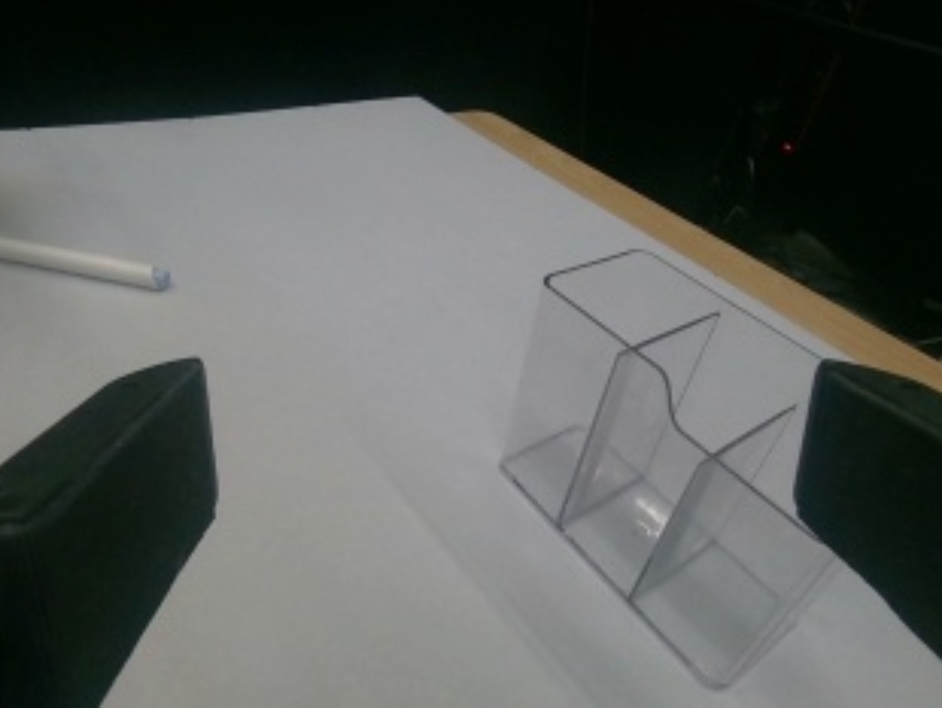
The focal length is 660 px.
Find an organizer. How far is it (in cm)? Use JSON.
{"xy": [663, 384], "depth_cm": 20.8}
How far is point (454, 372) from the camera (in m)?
0.356
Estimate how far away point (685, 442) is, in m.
0.207
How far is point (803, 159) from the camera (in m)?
1.854
